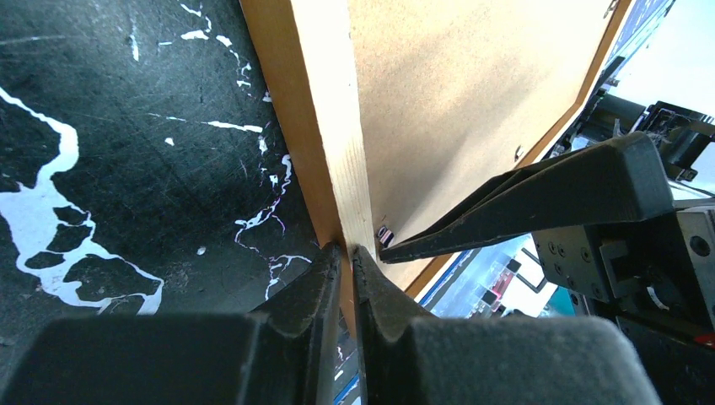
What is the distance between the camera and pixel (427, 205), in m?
0.214 metres or so.
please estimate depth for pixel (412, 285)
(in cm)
Maybe 26.9 centimetres.
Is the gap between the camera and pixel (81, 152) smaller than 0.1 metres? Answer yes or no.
yes
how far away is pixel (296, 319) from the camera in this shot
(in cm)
Maybe 7.4 centimetres.
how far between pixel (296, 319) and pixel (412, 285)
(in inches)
Just about 8.1 inches.
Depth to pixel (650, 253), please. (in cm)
Its depth is about 13.0 centimetres.
